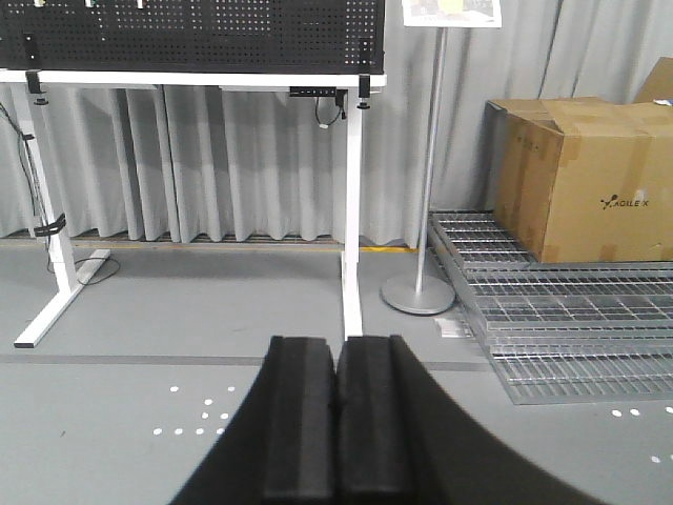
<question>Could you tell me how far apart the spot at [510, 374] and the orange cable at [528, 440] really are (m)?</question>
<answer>not in the image</answer>
<question>Find the distance between the spot at [608, 109] and the spot at [156, 383]. In m, please.</question>
<answer>1.75</answer>
<question>Point to the cardboard box.</question>
<answer>[584, 179]</answer>
<question>Calculate the distance from the spot at [516, 256] to the spot at [121, 126]. In m, please.</question>
<answer>1.65</answer>
